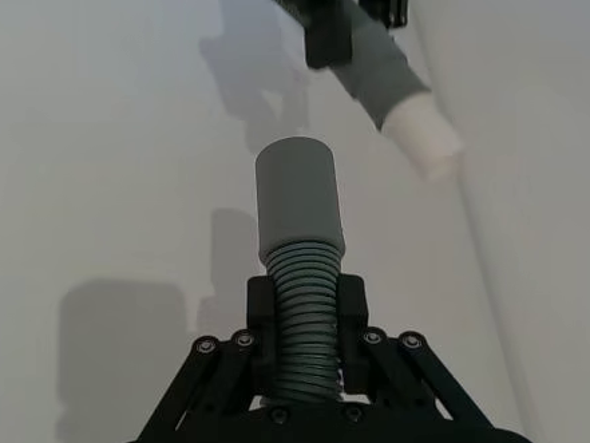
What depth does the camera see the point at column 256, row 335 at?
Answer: Maybe 15.0 cm.
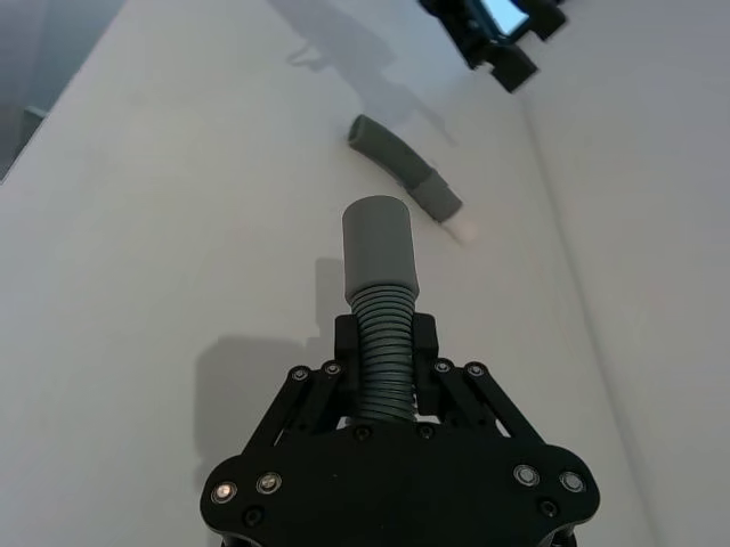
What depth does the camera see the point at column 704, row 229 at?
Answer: Maybe 47.9 cm.
